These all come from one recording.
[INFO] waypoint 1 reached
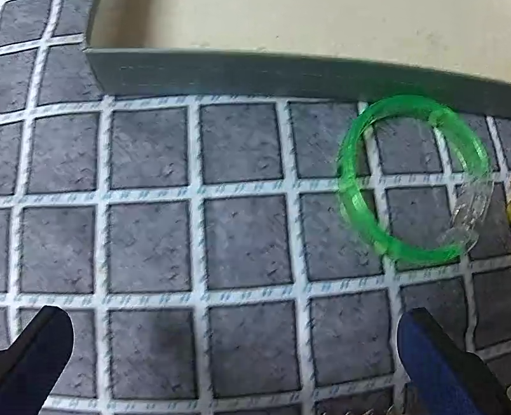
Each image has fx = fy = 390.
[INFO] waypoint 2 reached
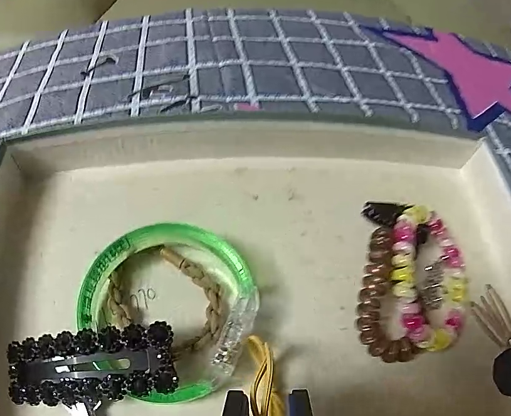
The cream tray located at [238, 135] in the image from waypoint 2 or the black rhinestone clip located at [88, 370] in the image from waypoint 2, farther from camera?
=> the cream tray
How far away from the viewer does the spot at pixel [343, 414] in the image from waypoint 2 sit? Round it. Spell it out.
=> fifteen centimetres
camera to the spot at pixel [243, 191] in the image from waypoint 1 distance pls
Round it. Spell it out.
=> sixteen centimetres
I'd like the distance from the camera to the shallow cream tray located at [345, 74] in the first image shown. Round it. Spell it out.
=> fifteen centimetres
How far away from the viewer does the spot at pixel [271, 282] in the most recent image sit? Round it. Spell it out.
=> eighteen centimetres
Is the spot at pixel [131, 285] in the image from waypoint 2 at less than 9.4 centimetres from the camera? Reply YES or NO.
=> NO
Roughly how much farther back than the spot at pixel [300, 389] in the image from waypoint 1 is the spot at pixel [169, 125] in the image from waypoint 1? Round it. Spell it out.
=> two centimetres
